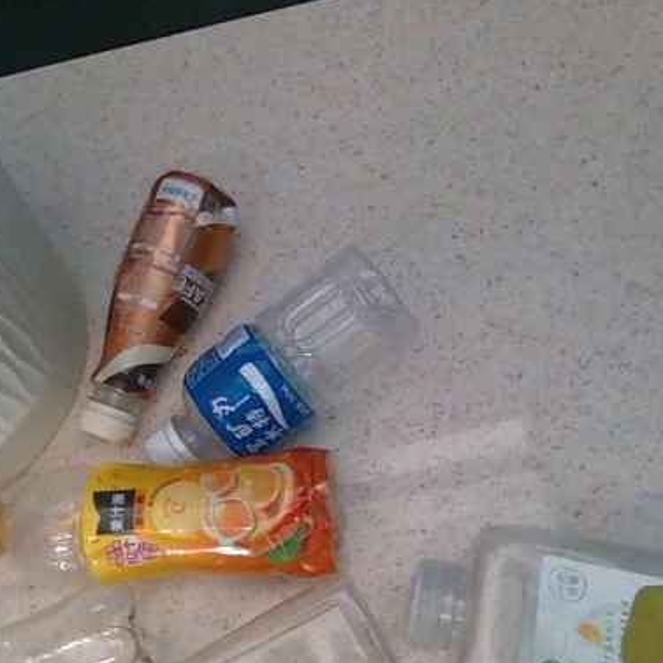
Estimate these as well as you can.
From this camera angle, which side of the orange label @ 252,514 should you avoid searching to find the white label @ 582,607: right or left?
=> left
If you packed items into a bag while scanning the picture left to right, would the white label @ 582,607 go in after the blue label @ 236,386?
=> yes
